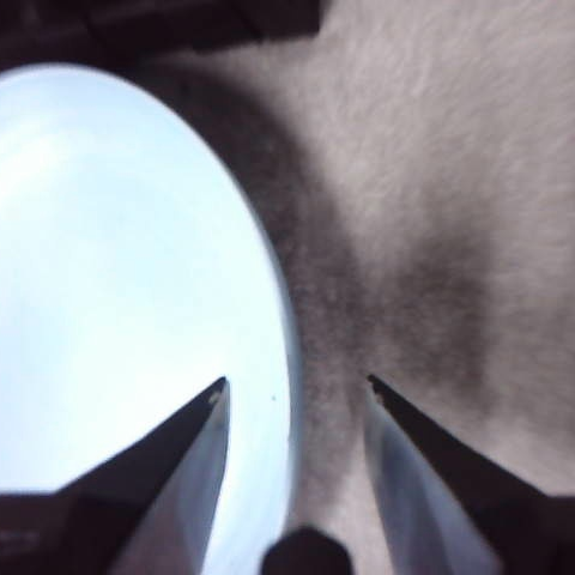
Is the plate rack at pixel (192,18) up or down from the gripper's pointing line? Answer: up
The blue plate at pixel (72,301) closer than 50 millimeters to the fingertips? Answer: no
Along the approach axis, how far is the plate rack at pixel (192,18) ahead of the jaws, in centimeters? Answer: 7.4 centimeters
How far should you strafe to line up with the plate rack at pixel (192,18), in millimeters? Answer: 32 millimeters left
